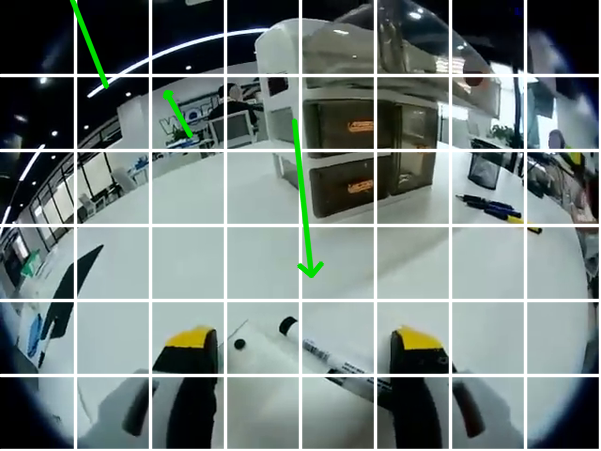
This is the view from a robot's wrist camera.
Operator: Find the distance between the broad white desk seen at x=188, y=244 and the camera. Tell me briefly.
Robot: Maybe 230 mm.
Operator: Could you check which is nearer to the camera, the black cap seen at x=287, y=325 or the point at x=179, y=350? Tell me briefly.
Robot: That would be the point at x=179, y=350.
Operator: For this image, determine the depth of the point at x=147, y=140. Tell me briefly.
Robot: I'd say 3242 mm.
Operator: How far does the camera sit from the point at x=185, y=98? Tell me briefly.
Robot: Depth: 3209 mm.
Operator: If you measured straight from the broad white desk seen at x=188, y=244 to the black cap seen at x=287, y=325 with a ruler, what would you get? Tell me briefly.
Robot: It comes to 183 mm.
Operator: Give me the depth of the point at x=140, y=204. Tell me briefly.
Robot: The depth is 441 mm.
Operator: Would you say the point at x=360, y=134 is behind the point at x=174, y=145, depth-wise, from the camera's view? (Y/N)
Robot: N
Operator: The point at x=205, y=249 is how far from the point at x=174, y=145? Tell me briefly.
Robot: I get 2790 mm.
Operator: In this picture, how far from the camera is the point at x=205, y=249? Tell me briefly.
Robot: Depth: 217 mm.
